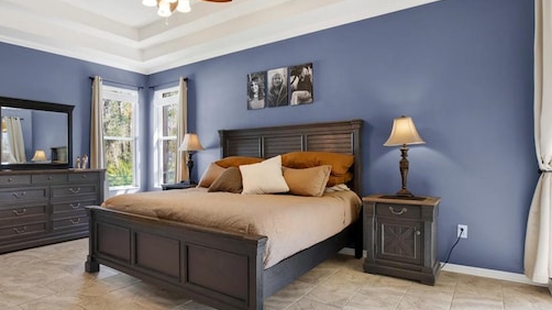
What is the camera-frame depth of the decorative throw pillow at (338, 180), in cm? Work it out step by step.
Opposite edges: (328, 180), (352, 179)
Real size across the view ~ 25.8 cm
Apparent size = sqrt((352 - 328)**2 + (180 - 179)**2) = 24 px
Focal length ~ 340 px
Distance = focal length * real size / apparent size = 340 * 25.8 / 24 = 365.5 cm
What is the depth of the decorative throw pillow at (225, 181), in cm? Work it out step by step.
Opposite edges: (208, 188), (242, 188)
Real size across the view ~ 37.9 cm
Apparent size = 242 - 208 = 34 px
Distance = focal length * real size / apparent size = 340 * 37.9 / 34 = 379.0 cm
